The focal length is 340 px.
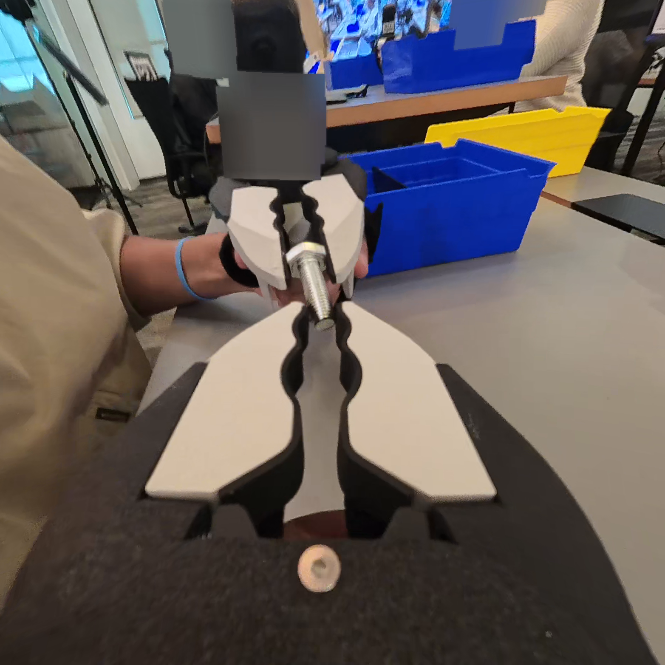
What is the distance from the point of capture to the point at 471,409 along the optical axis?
81 millimetres

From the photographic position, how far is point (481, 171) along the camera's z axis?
49.1 cm

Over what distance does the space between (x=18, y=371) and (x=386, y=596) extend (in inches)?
11.81

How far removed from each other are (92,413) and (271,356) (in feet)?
0.948

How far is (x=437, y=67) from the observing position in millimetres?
754

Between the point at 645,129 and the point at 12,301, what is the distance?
1.384 meters

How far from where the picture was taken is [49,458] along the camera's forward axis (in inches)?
10.06

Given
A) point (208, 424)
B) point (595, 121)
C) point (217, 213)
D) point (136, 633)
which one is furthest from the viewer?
point (595, 121)

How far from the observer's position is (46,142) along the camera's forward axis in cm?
361.7

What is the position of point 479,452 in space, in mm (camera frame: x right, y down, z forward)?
(30, 25, 72)

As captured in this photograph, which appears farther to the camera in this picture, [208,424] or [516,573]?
[208,424]

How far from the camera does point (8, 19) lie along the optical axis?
336.1 centimetres

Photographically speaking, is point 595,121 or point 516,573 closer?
point 516,573

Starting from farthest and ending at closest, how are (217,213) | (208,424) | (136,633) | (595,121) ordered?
1. (595,121)
2. (217,213)
3. (208,424)
4. (136,633)

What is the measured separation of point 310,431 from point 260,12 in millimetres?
252

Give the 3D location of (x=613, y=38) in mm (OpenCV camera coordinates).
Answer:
(1016, -1064, 1263)

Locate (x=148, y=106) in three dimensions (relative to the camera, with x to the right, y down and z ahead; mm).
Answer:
(-1058, -1295, 1936)

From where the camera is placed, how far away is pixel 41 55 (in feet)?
11.023

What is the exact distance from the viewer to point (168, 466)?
0.218 ft

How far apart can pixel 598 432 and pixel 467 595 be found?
0.241 metres

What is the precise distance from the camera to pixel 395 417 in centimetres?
7.9

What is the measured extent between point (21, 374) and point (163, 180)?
5190 mm

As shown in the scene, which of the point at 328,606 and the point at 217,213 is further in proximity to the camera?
the point at 217,213
